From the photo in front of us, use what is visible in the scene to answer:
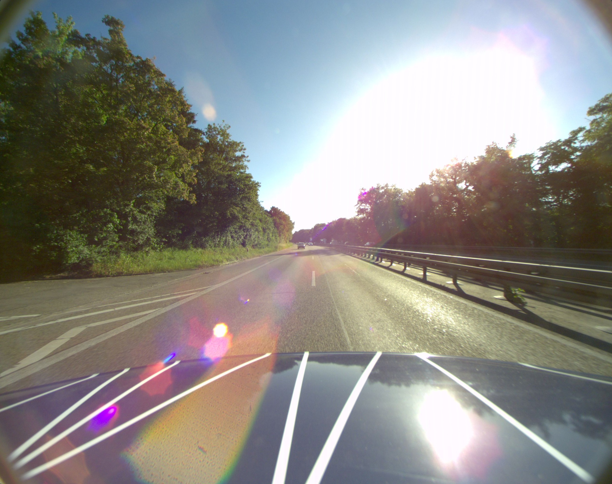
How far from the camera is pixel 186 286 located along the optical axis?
9129 mm

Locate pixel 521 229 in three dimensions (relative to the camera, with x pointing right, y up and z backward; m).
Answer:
(22.84, 1.54, -22.86)

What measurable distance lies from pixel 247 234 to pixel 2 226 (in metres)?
27.6

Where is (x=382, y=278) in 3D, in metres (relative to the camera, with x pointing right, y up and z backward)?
(3.30, -1.47, -9.37)

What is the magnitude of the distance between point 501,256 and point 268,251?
26.9 metres

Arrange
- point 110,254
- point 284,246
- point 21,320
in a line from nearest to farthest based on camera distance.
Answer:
point 21,320 → point 110,254 → point 284,246

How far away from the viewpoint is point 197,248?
65.4ft

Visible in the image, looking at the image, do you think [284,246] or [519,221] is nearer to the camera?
[519,221]

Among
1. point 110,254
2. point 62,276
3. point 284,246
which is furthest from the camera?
point 284,246

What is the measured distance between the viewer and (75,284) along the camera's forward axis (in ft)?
29.0

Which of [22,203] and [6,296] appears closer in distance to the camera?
[6,296]

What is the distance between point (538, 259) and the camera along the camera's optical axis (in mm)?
16797

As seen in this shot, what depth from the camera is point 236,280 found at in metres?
10.3

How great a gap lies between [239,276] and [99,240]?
23.1 feet

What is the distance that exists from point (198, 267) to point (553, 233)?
3344cm

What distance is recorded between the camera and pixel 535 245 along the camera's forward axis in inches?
839

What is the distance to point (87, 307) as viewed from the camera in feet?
21.0

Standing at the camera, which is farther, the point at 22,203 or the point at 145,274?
the point at 145,274

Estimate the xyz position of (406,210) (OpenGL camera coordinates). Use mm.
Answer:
(20455, 6883, -44064)

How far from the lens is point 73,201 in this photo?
8.88 metres

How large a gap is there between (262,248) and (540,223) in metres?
33.7

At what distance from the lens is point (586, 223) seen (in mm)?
16772

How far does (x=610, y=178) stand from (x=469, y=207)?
12.9 metres
